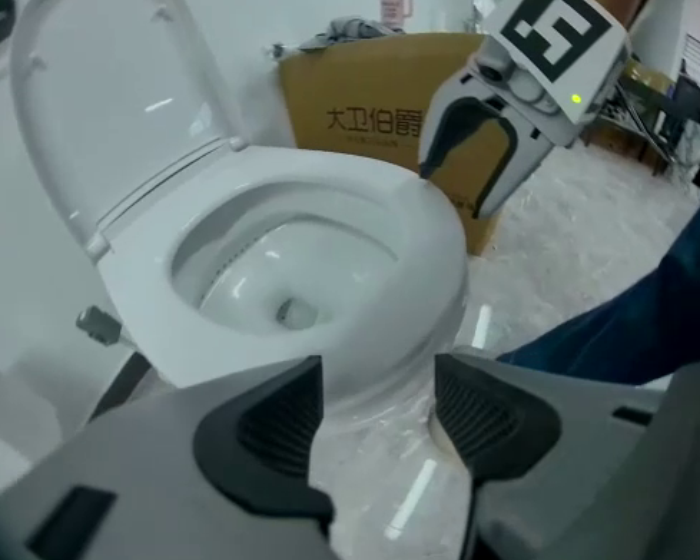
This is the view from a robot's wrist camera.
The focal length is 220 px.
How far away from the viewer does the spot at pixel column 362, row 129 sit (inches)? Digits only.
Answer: 22.2
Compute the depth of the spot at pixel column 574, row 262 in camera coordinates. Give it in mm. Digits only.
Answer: 556
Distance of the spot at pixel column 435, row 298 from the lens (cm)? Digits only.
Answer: 14.2
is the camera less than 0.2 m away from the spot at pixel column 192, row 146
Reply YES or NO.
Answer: NO
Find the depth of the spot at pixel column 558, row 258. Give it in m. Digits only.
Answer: 0.583
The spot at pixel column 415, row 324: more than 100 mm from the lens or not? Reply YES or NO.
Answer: YES
